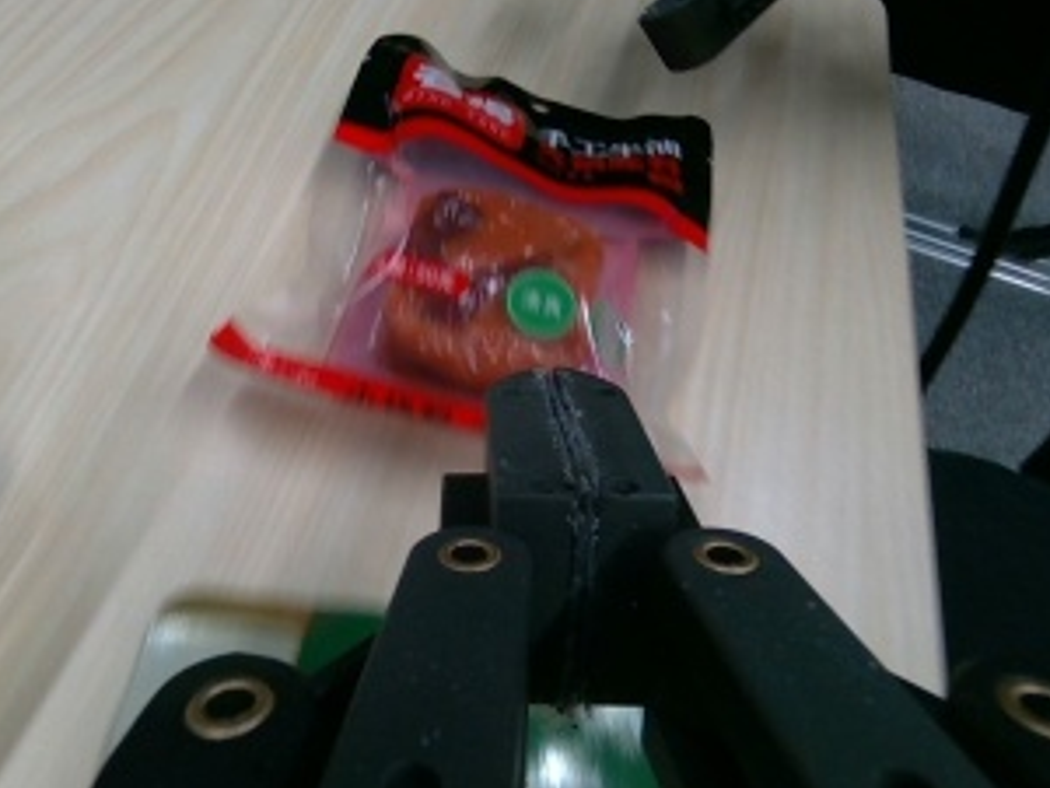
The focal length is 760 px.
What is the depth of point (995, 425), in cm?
101.0
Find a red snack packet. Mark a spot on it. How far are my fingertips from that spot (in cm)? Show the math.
Where the fingertips would meet: at (547, 436), depth ~ 11.4 cm
Red snack packet: at (512, 281), depth ~ 18.1 cm
Ahead = object depth - fingertip depth = 18.1 - 11.4 = 6.7 cm
Right of the fingertips ~ -0.3 cm
Down from the fingertips ~ -3.2 cm
Distance = sqrt(ahead**2 + right**2 + down**2) = sqrt(6.7**2 + (-0.3)**2 + (-3.2)**2) = 7.4 cm
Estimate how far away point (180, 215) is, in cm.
21.3
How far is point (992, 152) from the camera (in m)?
1.33
